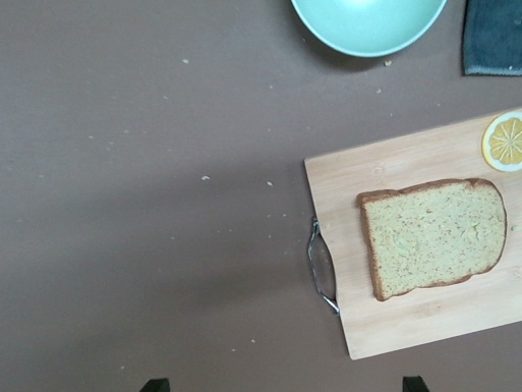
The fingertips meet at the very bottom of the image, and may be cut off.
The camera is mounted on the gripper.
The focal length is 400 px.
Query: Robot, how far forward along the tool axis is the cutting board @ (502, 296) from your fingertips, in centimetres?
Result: 27.8 centimetres.
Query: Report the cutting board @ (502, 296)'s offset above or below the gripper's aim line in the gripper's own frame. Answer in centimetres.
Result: Down: 3.8 centimetres.
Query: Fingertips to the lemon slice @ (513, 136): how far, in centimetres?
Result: 34.6 centimetres.
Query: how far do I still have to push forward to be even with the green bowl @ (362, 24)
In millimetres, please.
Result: 211 millimetres.
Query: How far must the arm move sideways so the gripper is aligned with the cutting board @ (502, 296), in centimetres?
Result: Right: 22.8 centimetres.
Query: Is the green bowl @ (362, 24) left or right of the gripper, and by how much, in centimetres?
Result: Right: 5.6 centimetres.
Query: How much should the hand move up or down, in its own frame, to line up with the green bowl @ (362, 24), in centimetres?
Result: Up: 22.8 centimetres.
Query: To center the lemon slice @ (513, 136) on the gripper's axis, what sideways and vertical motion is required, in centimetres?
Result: Right: 21.1 centimetres; up: 13.5 centimetres.
